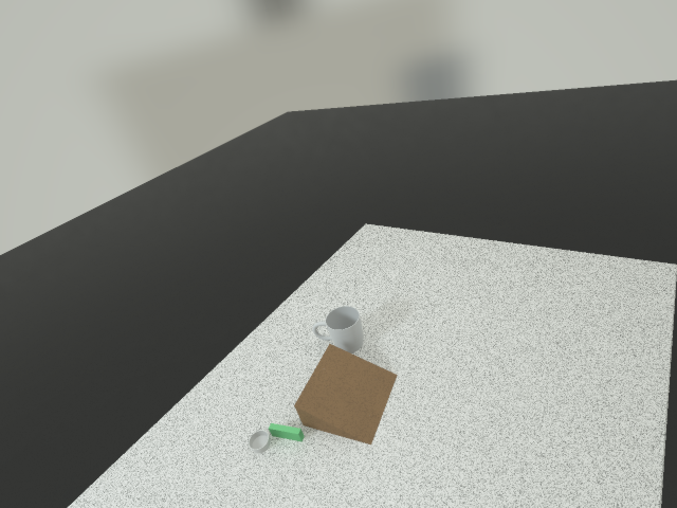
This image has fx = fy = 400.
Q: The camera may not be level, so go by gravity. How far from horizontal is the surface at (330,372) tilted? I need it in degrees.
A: 23 degrees.
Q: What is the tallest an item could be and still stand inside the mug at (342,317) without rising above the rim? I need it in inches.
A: 2.9 inches.
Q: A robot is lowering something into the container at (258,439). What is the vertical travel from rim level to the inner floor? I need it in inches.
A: 0.5 inches.
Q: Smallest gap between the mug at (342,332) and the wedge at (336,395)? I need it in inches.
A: 0.9 inches.
